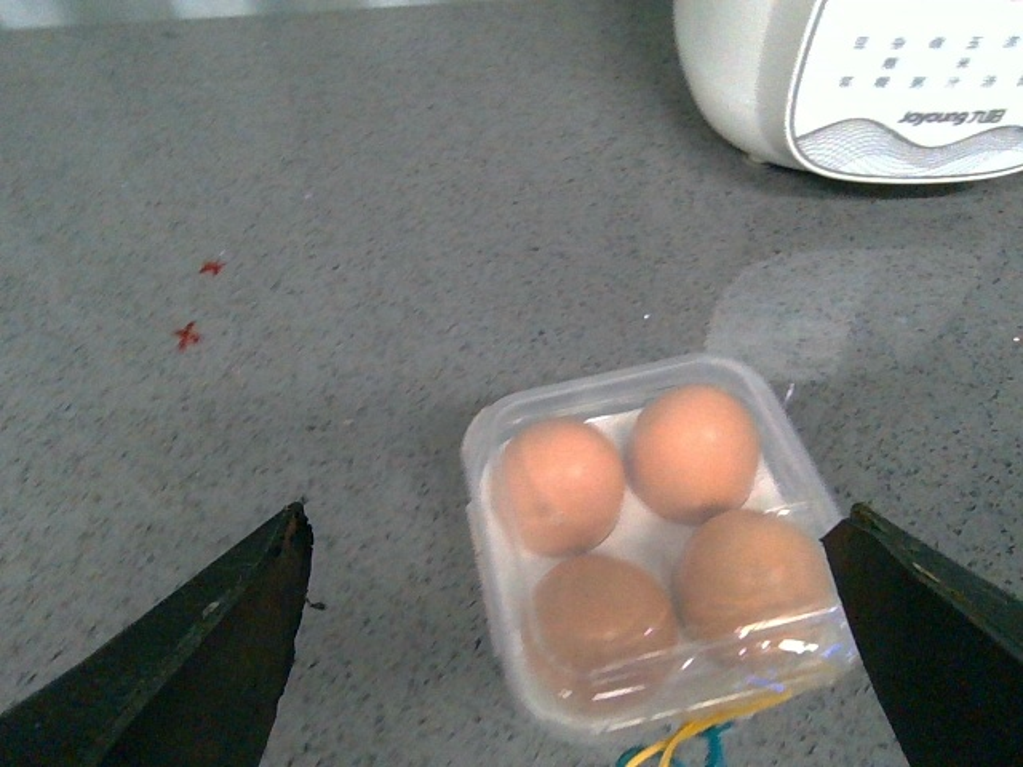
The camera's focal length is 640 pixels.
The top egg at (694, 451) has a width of 4 cm.
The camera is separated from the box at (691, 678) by 17 cm.
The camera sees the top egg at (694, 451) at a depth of 19 cm.
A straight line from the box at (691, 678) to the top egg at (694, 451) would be 6 cm long.
